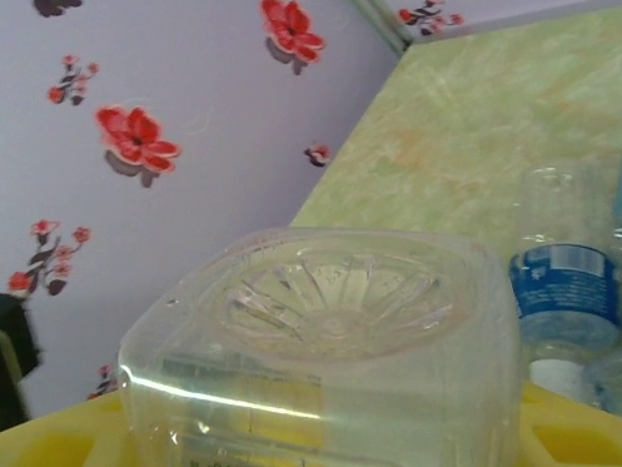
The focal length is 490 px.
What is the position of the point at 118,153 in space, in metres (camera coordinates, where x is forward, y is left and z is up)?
(0.632, 0.252, 0.105)

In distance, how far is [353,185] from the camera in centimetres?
62.5

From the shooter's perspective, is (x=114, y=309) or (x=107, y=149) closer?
(x=107, y=149)

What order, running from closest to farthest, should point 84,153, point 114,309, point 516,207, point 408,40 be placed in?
point 516,207 < point 84,153 < point 114,309 < point 408,40

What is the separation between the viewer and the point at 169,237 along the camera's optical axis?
684 millimetres

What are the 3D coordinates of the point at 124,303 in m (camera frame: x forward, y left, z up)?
(0.673, 0.257, -0.096)

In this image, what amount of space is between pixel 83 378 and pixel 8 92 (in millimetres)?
381

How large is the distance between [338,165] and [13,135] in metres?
0.409

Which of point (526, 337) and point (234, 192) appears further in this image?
point (234, 192)

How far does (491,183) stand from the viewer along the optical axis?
17.95 inches

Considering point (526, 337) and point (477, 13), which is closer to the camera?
point (526, 337)

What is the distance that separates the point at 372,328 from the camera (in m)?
0.090

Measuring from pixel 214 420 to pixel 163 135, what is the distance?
63.4 cm

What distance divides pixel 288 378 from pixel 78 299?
65.4 cm

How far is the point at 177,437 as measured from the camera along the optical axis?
7.1 cm

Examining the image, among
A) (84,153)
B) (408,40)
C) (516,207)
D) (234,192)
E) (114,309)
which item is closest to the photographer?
(516,207)

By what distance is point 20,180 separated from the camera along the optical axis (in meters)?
0.585

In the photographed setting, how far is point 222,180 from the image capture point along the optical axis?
0.704 metres

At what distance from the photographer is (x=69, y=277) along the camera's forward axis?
633 mm

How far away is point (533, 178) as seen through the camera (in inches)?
13.63

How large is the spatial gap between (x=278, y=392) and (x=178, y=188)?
2.101 feet

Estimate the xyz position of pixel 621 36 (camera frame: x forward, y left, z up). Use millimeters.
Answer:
(438, -287, 181)

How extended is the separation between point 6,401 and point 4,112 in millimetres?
571
